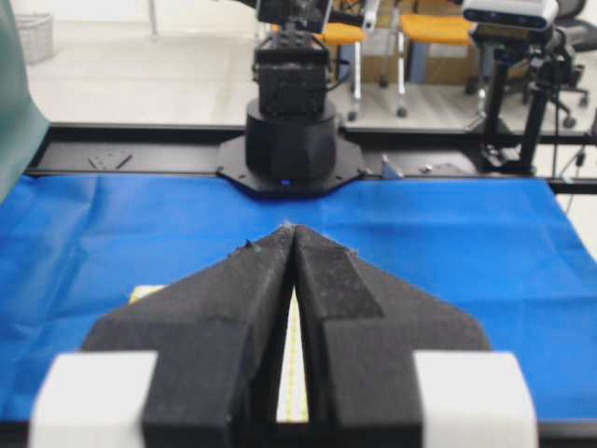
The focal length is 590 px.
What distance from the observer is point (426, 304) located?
2.93 inches

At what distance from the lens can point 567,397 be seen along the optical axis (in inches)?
3.47

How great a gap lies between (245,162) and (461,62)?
10.548 ft

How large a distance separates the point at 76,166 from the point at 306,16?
382 mm

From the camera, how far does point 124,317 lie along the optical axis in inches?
2.76

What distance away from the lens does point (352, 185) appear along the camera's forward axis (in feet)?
2.534

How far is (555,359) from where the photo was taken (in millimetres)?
88

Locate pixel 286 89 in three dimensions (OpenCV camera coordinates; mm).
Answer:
(-1, -157, 709)

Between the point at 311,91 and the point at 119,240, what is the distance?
0.283 meters

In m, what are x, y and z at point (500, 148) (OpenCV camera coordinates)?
(0.322, -0.108, 0.899)

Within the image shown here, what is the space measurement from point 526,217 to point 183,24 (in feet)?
13.634

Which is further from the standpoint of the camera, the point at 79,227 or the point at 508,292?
the point at 79,227

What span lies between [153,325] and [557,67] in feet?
2.663

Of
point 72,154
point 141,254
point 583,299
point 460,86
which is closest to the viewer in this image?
point 583,299

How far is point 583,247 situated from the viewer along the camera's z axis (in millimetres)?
657

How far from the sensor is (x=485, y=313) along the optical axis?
113 mm

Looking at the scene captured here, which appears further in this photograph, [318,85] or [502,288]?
[318,85]

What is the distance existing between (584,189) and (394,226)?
29.3 centimetres

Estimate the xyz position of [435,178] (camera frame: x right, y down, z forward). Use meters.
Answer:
(0.195, -0.055, 0.785)

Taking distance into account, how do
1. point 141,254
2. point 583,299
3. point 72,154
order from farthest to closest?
point 72,154, point 141,254, point 583,299

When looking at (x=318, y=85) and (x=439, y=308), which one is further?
(x=318, y=85)

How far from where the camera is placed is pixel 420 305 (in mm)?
74

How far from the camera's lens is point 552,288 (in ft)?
0.354
